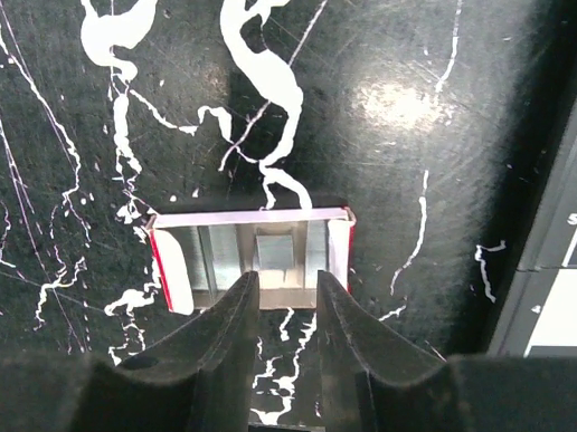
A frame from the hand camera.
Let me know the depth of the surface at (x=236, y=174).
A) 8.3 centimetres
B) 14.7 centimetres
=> B
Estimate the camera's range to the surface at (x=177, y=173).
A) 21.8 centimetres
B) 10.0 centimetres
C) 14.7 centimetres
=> C
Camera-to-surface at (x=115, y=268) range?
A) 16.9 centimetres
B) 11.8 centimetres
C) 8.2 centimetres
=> A
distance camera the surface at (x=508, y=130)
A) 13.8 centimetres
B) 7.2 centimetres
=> A
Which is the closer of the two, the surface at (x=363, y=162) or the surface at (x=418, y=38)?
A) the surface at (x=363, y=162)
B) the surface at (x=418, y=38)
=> B
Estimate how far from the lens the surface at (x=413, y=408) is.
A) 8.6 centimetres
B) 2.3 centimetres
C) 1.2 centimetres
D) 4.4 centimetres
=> D
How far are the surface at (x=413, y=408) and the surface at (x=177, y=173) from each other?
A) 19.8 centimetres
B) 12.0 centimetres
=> B
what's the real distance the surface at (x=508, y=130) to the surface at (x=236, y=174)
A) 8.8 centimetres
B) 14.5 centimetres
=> A
